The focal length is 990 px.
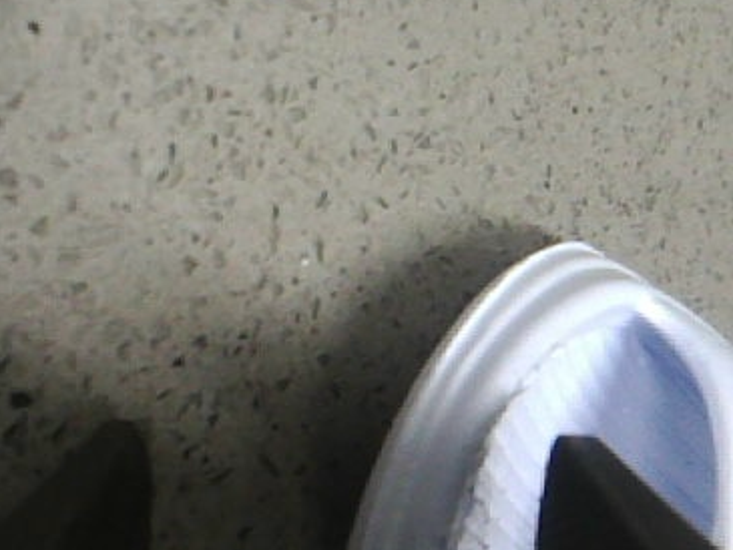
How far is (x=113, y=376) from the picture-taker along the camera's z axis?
128 millimetres

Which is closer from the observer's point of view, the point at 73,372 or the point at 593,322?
the point at 73,372

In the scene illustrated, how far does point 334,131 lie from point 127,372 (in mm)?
49

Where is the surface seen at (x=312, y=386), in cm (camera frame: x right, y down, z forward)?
(-0.8, 1.7, 14.9)

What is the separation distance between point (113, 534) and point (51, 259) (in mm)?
39

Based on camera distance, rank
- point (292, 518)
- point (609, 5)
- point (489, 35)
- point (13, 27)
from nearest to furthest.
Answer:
point (13, 27)
point (292, 518)
point (489, 35)
point (609, 5)

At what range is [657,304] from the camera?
16.9 cm

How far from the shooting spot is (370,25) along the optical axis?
0.515ft

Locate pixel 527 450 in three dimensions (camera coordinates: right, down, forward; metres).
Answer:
(0.024, 0.026, 0.150)

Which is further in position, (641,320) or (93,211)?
(641,320)

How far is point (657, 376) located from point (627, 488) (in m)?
0.069

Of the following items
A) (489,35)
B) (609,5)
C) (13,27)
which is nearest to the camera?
(13,27)

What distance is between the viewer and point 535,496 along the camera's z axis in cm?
15.1

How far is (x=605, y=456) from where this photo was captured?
109 millimetres

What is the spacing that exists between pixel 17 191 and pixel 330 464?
0.205 ft

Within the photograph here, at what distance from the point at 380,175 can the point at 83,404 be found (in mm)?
60

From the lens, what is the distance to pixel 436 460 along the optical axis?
12.9cm

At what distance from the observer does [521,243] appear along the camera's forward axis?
18.2 centimetres

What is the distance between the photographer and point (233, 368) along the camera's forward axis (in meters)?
0.140

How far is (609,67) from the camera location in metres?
0.201

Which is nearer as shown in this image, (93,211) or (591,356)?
(93,211)

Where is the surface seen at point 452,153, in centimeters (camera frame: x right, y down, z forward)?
(1.5, -2.1, 17.0)

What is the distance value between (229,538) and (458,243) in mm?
63
